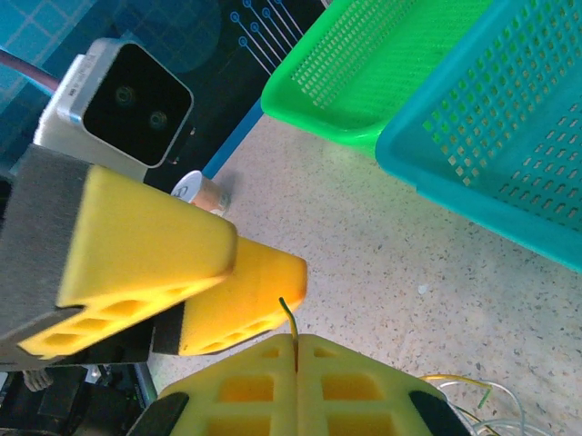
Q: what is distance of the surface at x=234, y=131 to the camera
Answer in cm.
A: 72 cm.
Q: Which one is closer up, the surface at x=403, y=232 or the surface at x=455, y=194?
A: The surface at x=455, y=194.
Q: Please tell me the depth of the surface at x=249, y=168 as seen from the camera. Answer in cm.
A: 59 cm.
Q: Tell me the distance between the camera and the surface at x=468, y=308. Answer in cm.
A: 27 cm.
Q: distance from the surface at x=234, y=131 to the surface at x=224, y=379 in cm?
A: 69 cm.
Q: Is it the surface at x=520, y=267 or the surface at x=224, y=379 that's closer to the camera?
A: The surface at x=224, y=379.
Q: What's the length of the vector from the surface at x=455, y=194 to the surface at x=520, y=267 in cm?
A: 11 cm.
